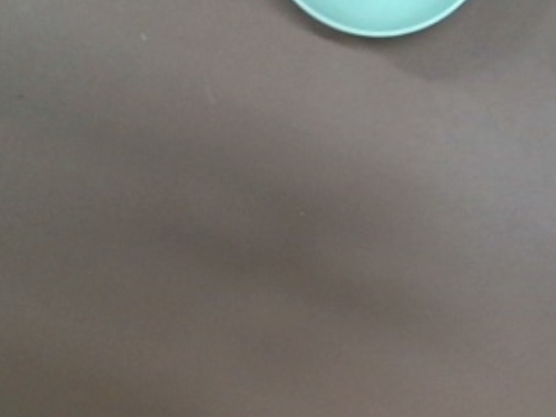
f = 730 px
How far does the surface at (478, 124) lie from the point of view of this shot?
448 mm.
Can you tell if the surface at (375, 234) is more than 200 mm away from the camera?
Yes.
distance camera the surface at (47, 109)
506 mm.
I'd like the distance from the camera to the surface at (306, 296).
477 mm.
